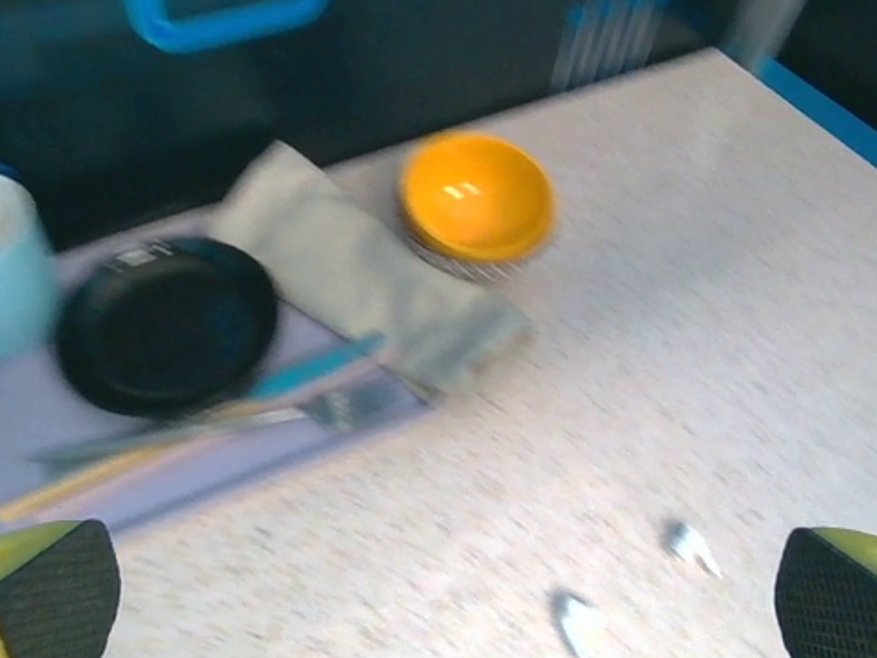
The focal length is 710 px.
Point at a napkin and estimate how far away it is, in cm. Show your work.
Position in the image: (339, 267)
Opposite edges: (333, 329), (396, 238)
Span in pixels = sqrt((396 - 333)^2 + (329 - 238)^2) = 111 px
Physical span: about 8.0 cm
Depth = focal length * physical span / span in pixels = 710 * 8.0 / 111 = 51.2 cm
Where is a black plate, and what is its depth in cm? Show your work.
Position in the image: (167, 330)
Opposite edges: (58, 327), (276, 327)
Span in pixels = 276 - 58 = 218 px
Physical span: about 14.2 cm
Depth = focal length * physical span / span in pixels = 710 * 14.2 / 218 = 46.2 cm
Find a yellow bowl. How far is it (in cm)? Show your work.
Position in the image: (477, 194)
Opposite edges: (401, 196), (553, 196)
Span in pixels = 553 - 401 = 152 px
Physical span: about 11.3 cm
Depth = focal length * physical span / span in pixels = 710 * 11.3 / 152 = 52.8 cm
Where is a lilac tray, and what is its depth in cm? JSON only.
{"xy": [6, 410], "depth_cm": 44.1}
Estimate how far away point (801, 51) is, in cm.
79.4
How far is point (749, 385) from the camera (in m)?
0.519
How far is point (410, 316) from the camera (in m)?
0.498
